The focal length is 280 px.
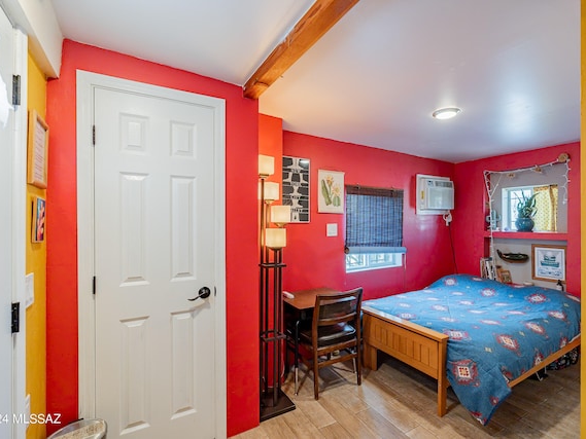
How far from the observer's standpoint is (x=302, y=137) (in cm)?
302

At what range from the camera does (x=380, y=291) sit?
3583 millimetres

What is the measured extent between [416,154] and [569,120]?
1.58m

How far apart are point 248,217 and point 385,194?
229 centimetres

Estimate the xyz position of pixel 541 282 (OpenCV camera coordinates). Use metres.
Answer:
(3.08, 0.78, 3.34)

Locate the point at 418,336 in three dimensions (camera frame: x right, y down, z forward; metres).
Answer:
(1.04, 0.97, 2.27)

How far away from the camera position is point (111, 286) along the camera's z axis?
5.13 feet

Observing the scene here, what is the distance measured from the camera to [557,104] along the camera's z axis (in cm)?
216

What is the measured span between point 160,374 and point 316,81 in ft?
6.90

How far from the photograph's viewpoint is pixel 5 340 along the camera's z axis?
3.18 ft

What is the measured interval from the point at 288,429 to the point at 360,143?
115 inches

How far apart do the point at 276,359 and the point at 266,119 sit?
2023 millimetres

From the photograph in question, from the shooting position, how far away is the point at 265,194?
232 cm

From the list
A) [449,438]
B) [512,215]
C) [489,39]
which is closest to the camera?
[489,39]

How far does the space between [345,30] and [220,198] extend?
3.87 feet

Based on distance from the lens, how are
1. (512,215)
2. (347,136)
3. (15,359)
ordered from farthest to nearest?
1. (512,215)
2. (347,136)
3. (15,359)

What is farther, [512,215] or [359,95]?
[512,215]

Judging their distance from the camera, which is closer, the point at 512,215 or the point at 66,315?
the point at 66,315

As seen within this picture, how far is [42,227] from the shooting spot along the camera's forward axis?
1.34 meters

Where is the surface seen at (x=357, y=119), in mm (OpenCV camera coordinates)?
(610, -934, 2577)

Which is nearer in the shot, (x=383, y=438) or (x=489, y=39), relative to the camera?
(x=489, y=39)

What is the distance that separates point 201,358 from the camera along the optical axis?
176 cm

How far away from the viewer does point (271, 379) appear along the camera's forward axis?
2413 mm
